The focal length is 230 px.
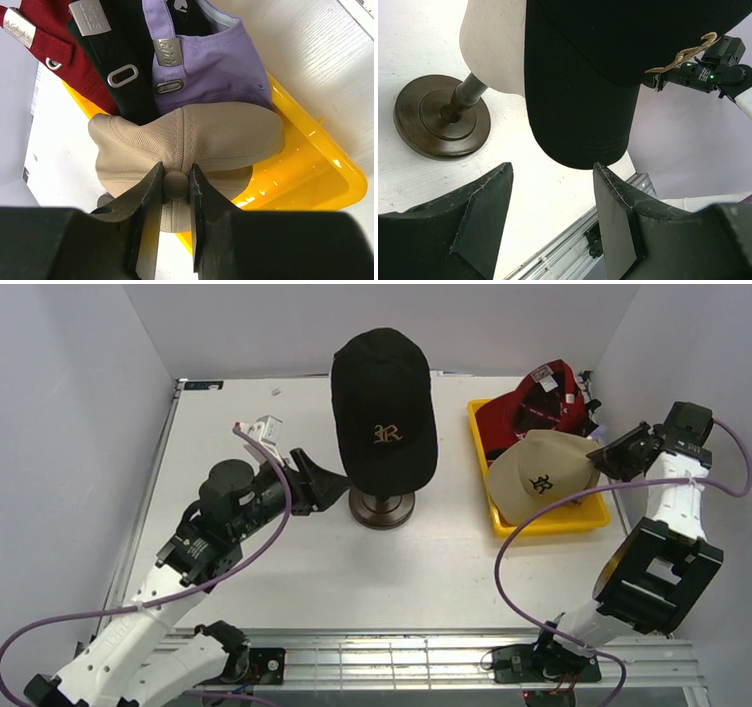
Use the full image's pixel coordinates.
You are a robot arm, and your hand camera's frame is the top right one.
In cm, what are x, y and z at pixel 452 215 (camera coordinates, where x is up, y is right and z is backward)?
(-2.2, -3.3, -7.0)

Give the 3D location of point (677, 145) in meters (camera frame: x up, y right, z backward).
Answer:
(-0.009, 0.378, -0.735)

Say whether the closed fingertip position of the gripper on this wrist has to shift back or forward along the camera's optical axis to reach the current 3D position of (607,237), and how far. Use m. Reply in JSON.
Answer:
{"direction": "back", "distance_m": 0.047}

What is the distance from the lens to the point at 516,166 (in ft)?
1.575

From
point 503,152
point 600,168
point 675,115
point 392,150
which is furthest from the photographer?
point 675,115

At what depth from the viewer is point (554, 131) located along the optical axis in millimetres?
170

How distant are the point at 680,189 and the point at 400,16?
2.875 feet

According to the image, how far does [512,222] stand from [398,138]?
0.240 meters

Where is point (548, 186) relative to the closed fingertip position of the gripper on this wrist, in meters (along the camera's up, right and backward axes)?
(-0.083, -0.022, -0.372)

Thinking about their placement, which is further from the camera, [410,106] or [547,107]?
[410,106]

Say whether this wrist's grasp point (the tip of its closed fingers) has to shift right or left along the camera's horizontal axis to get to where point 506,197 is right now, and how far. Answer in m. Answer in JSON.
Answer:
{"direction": "left", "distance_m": 0.026}

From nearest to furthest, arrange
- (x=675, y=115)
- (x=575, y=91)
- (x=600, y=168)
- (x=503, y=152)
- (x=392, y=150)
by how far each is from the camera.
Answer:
1. (x=600, y=168)
2. (x=575, y=91)
3. (x=392, y=150)
4. (x=503, y=152)
5. (x=675, y=115)

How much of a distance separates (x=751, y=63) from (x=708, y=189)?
1.227 feet

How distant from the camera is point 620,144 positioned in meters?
0.207

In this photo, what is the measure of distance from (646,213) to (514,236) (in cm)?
41.2

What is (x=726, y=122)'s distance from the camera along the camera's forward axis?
0.634 metres

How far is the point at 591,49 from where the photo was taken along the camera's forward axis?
5.31 inches

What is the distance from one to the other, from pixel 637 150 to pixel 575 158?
27.46 inches

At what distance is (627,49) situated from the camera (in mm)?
134

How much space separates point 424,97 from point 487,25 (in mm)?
255

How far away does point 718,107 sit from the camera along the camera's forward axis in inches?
25.10

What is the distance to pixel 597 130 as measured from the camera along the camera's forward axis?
18.1cm

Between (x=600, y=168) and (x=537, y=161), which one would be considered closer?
(x=600, y=168)

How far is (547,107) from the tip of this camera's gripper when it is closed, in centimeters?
4.2

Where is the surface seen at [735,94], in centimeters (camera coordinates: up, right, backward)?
(9.5, 34.6, -44.8)

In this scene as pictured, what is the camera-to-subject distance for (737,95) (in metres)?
0.445

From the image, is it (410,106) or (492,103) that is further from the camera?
(492,103)
